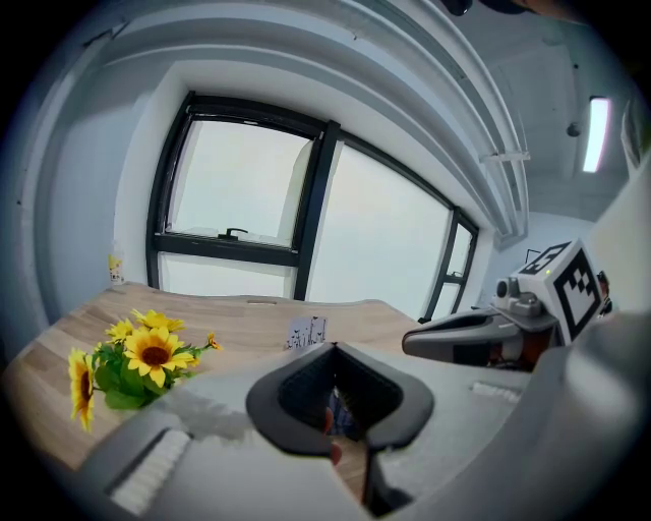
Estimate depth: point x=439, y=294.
5.1 feet
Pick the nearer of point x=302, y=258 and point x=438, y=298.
Point x=302, y=258
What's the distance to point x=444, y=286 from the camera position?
5.4 feet
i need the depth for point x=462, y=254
5.7 feet
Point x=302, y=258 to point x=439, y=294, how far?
5.4 feet
